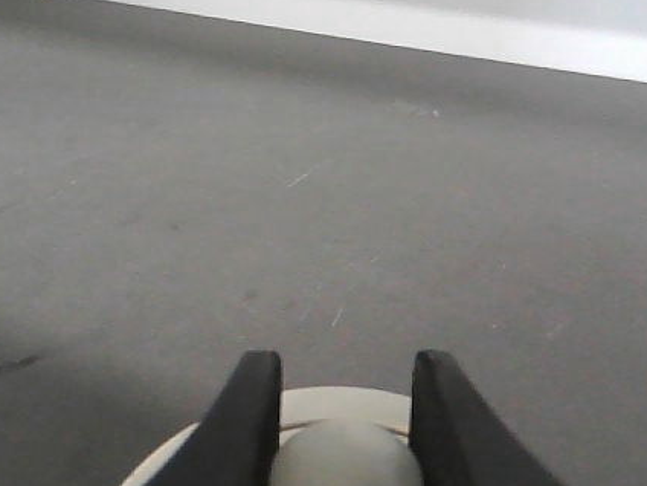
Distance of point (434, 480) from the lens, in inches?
3.9 in.
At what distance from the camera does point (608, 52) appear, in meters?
0.608 m.
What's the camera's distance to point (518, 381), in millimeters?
284 mm.
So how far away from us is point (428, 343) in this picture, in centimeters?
30.4 cm.
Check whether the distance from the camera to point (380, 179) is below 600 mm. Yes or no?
Yes.
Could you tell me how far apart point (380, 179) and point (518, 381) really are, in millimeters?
185 mm.
